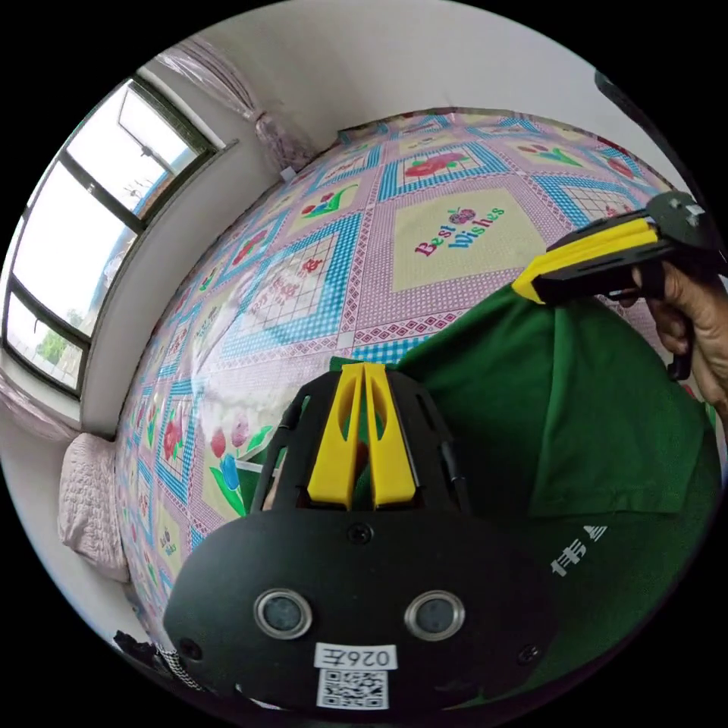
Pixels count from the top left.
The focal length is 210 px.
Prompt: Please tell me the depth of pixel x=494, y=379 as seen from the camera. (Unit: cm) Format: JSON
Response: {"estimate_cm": 14}

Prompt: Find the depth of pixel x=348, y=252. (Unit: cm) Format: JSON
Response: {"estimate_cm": 28}

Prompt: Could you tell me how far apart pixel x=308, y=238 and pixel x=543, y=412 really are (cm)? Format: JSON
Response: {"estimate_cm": 45}

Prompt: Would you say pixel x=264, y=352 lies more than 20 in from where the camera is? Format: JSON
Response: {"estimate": false}

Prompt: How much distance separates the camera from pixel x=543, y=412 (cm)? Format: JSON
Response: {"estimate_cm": 11}

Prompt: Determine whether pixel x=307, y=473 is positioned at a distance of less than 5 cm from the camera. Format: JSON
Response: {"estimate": false}

